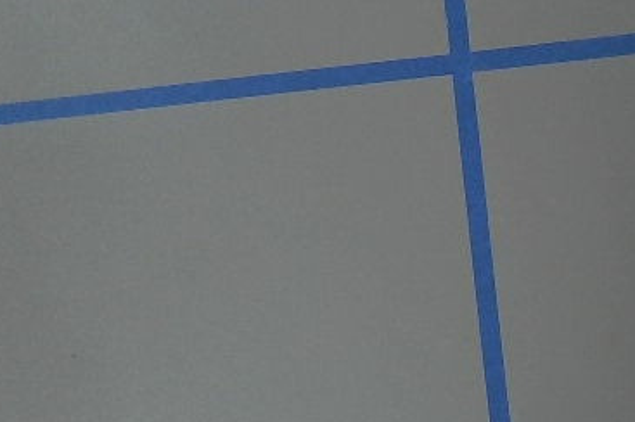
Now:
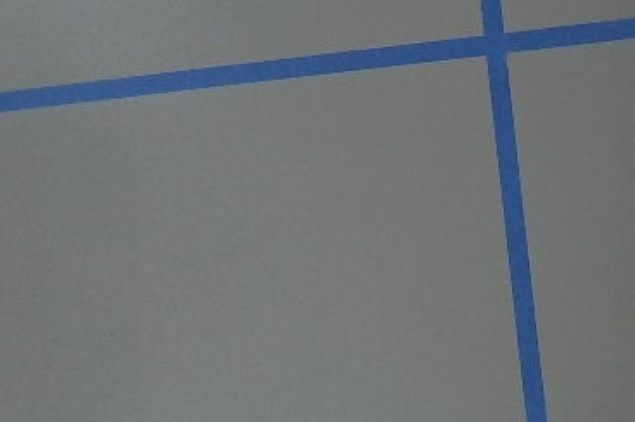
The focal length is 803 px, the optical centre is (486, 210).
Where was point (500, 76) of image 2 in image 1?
[466, 95]
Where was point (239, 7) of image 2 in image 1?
[201, 24]
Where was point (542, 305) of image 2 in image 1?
[508, 326]
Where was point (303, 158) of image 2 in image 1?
[267, 177]
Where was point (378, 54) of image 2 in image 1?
[342, 72]
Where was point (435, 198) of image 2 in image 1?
[400, 218]
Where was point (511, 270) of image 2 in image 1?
[477, 291]
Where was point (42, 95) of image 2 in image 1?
[0, 113]
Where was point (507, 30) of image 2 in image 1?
[473, 49]
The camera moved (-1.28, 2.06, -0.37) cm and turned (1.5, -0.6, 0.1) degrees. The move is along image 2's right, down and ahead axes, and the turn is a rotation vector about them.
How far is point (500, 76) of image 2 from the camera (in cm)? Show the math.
Same point in image 1: (466, 95)
Lens distortion: small
Without the rotation = (466, 95) rotated by (-1.5, 0.6, -0.1) degrees = (474, 116)
Shift in y = 116 − 76 = 40 px
Pixels from centre = 116 − 210 = -94 px
Depth = (focal length × move down − pixels from centre × move ahead) / shift = (803 × 2.06 − (-94) × (-0.37)) / 40 = (1654.18 − 34.78) / 40 = 1619.4 / 40 = 40.5 cm
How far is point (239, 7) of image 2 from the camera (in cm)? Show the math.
Same point in image 1: (201, 24)
Lens distortion: small
Without the rotation = (201, 24) rotated by (-1.5, 0.6, -0.1) degrees = (212, 47)
Shift in y = 47 − 7 = 40 px
Pixels from centre = 47 − 210 = -163 px
Depth = (focal length × move down − pixels from centre × move ahead) / shift = (803 × 2.06 − (-163) × (-0.37)) / 40 = (1654.18 − 60.31) / 40 = 1593.87 / 40 = 39.8 cm
